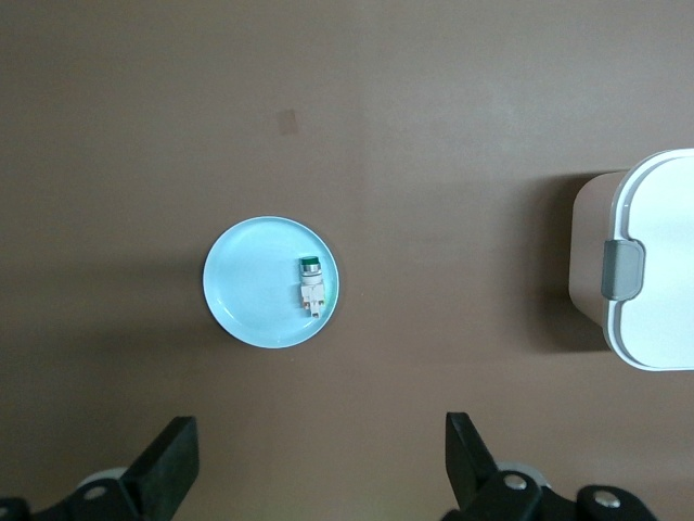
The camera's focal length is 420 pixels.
Counting pixel columns from the left edge, does the grey latch come before the middle column?
No.

Suppose someone nudged the grey latch farther from the gripper. In the camera's view, would it shift right or left?
Right.

